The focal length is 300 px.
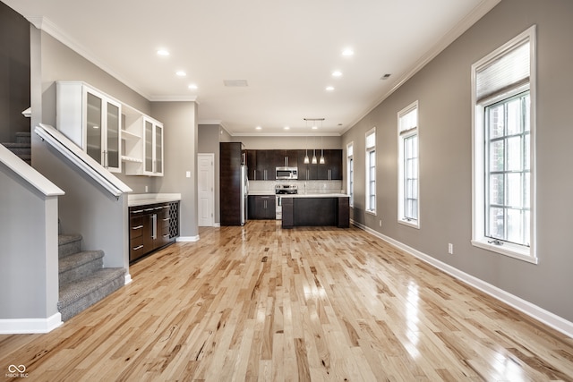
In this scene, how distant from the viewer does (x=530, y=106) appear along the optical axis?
8.13ft

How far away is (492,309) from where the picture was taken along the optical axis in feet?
8.57

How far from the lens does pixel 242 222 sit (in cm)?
856

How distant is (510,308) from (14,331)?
157 inches

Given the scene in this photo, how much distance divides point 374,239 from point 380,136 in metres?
2.13

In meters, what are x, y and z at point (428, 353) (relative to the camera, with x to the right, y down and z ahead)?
(0.90, 1.03, 1.92)

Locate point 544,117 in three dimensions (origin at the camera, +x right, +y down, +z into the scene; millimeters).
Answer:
(2001, -569, 2355)

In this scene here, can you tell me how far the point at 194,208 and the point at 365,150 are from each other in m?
4.24

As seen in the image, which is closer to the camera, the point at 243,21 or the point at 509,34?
the point at 509,34

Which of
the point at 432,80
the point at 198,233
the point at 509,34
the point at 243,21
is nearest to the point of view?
the point at 509,34

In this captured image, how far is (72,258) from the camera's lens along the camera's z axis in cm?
309

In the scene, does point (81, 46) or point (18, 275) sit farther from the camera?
point (81, 46)

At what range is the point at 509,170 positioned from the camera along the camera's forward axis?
2.92m

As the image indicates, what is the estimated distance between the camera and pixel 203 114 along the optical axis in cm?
766

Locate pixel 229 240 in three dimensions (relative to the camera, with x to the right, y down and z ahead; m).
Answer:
(-1.17, 1.01, 6.25)

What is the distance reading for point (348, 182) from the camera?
964 centimetres

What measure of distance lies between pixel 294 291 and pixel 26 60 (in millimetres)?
5254

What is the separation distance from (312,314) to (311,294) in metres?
0.48

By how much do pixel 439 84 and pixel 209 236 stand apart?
5206 mm

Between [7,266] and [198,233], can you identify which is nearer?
[7,266]

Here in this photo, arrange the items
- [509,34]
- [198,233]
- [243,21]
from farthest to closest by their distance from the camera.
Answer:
[198,233], [243,21], [509,34]

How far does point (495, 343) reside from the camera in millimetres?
2051

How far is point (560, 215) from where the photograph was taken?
2229 millimetres
